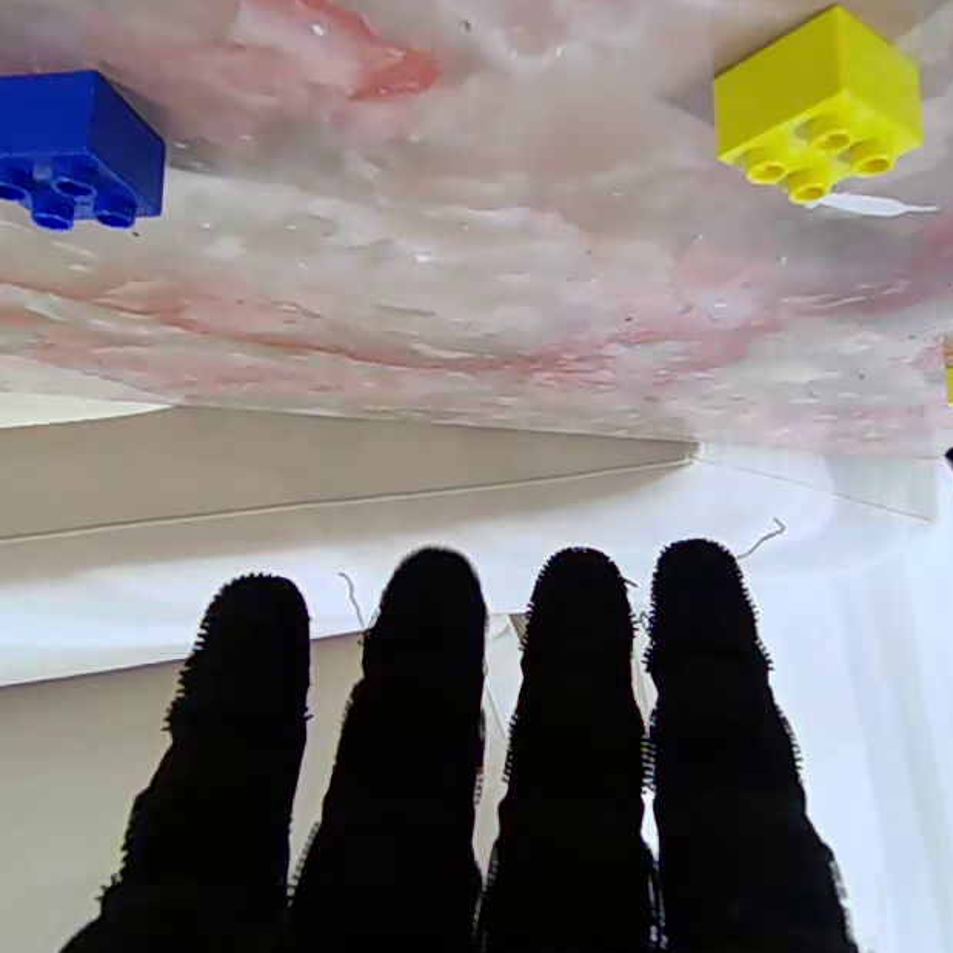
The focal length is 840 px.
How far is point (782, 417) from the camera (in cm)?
55.0
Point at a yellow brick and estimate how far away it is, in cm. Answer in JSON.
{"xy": [821, 102], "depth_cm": 16.7}
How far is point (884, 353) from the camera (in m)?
0.401
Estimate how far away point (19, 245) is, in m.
0.271
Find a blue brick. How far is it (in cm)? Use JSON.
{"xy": [60, 140], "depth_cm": 18.1}
